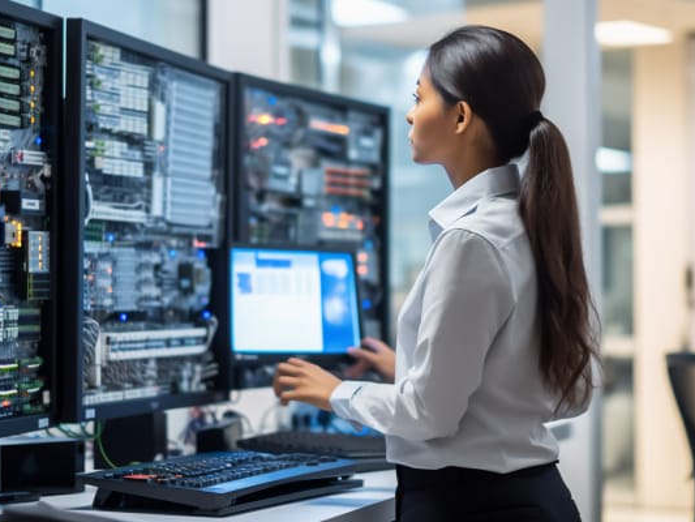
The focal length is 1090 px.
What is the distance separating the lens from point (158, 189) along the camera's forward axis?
7.75ft

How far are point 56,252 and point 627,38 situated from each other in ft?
15.4

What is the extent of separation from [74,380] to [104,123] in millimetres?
528

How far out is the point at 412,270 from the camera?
461cm

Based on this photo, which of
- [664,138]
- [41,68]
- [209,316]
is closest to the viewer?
[41,68]

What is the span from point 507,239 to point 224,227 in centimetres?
110

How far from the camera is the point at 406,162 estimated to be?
442 cm

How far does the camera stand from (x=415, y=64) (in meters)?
4.52

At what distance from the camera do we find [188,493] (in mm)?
1764

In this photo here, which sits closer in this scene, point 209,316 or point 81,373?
point 81,373

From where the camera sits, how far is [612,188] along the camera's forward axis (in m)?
6.40

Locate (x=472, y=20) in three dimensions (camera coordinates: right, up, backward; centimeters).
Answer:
(52, 100, -450)

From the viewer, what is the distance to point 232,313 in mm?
2473

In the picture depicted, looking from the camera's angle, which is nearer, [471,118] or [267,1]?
[471,118]

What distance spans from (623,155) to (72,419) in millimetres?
4949

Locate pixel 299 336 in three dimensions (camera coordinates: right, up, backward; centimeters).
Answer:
(-11, -18, -257)

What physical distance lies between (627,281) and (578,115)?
2993 mm

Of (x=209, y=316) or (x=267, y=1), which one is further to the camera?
(x=267, y=1)

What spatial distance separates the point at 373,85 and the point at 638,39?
7.16 feet

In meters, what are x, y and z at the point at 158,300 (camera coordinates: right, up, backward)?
(-0.41, -0.09, -2.36)

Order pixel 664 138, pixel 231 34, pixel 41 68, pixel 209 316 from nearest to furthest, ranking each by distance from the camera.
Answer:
1. pixel 41 68
2. pixel 209 316
3. pixel 231 34
4. pixel 664 138

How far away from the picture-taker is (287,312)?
8.39 ft

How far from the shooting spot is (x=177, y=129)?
2437 mm
